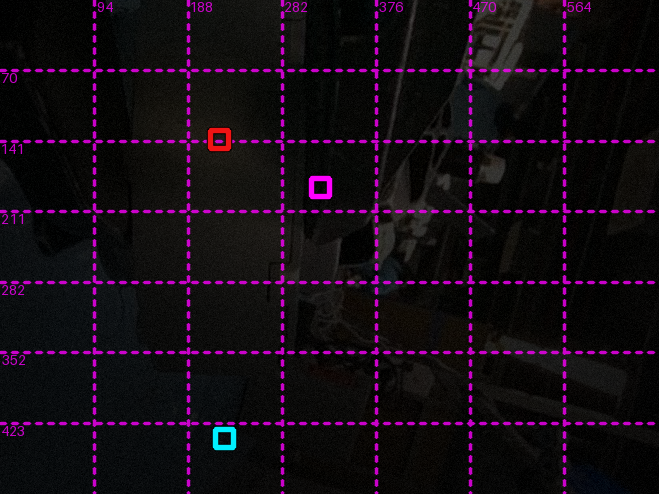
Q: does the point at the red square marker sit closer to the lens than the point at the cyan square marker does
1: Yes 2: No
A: 1
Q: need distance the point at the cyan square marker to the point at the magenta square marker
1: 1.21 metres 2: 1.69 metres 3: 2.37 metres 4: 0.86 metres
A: 4
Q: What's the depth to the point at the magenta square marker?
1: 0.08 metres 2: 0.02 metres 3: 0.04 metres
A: 1
